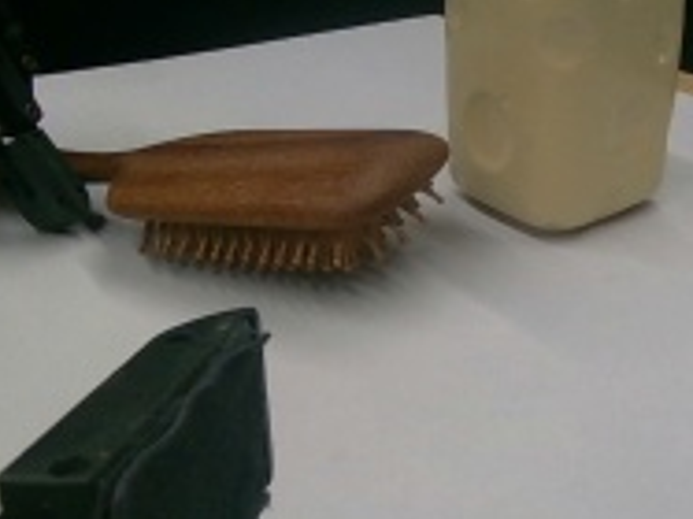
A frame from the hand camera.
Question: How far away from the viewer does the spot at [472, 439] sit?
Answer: 23.6 centimeters, roughly.

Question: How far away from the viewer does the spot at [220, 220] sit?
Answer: 31.5 centimeters, roughly.

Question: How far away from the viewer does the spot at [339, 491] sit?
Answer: 22.4 centimeters, roughly.

